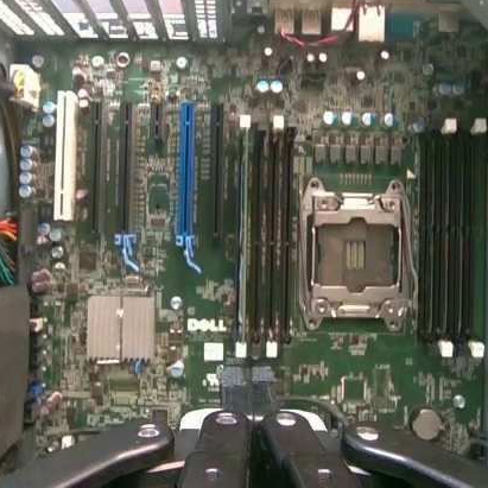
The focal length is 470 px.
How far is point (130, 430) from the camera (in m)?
0.089
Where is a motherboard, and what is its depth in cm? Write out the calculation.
Location: (259, 203)
Edge pixels: (38, 235), (483, 235)
Span in pixels = 483 - 38 = 445 px
True span ~ 30.5 cm
Depth = focal length * true span / span in pixels = 470 * 30.5 / 445 = 32.2 cm
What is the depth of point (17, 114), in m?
0.315
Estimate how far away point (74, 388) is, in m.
0.319
